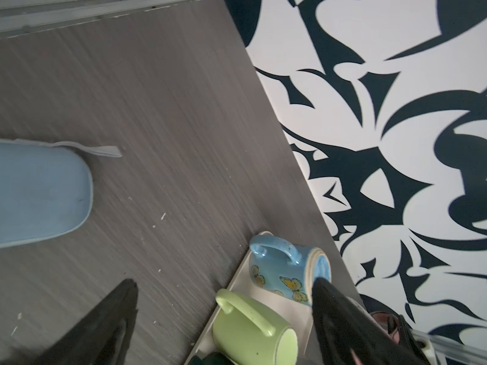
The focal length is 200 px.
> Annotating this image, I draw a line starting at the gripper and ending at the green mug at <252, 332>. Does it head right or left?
Right
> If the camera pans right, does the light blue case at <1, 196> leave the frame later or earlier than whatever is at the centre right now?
Earlier
